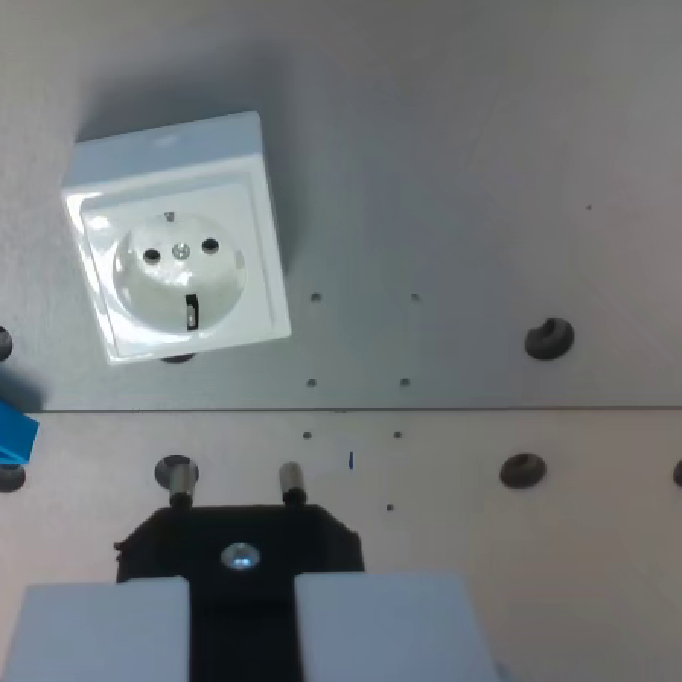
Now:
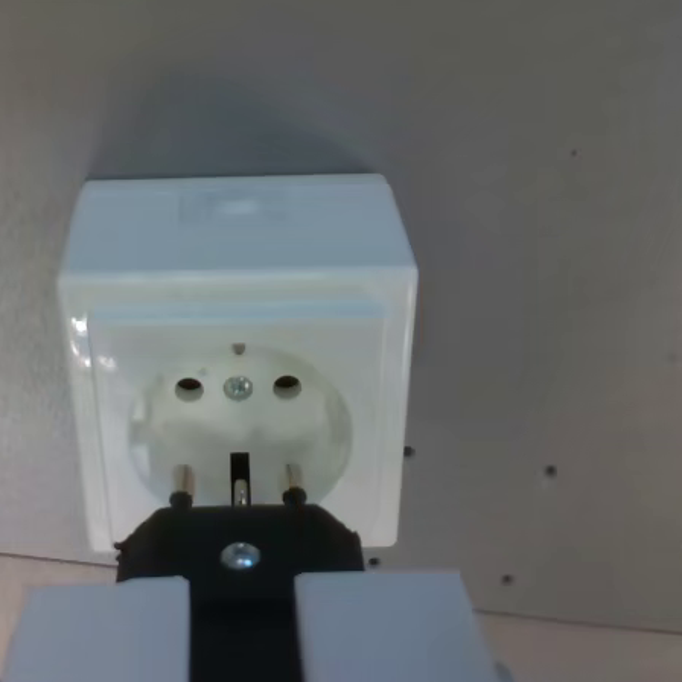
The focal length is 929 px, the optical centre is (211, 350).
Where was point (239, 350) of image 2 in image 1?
[170, 217]
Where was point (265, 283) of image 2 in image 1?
[178, 175]
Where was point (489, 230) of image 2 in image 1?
[332, 136]
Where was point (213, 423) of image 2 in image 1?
[171, 278]
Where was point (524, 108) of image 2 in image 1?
[335, 55]
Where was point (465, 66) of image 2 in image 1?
[292, 35]
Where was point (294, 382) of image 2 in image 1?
[215, 244]
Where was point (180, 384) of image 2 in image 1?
[146, 254]
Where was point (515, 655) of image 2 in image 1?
[425, 440]
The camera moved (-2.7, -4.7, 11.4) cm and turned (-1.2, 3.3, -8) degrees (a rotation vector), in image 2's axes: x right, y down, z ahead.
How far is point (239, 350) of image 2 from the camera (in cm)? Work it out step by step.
Same point in image 1: (170, 217)
Lens distortion: small
Without the rotation = (170, 217) rotated by (1.2, -3.3, 8) degrees = (137, 188)
Disparity in y = 188 - 350 = -162 px
Pixels from centre = 188 - 350 = -162 px
Depth = (focal length * move down - pixels from centre * move ahead) / disparity = (929 * (-4.7) - (-162) * 11.4) / (-162) = (-4366.3 - (-1846.8)) / (-162) = -2519.5 / (-162) = 15.6 cm
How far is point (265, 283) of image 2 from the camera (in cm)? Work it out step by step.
Same point in image 1: (178, 175)
Lens distortion: small
Without the rotation = (178, 175) rotated by (1.2, -3.3, 8) degrees = (150, 148)
Disparity in y = 148 - 283 = -135 px
Pixels from centre = 148 - 350 = -202 px
Depth = (focal length * move down - pixels from centre * move ahead) / disparity = (929 * (-4.7) - (-202) * 11.4) / (-135) = (-4366.3 - (-2302.8)) / (-135) = -2063.5 / (-135) = 15.3 cm
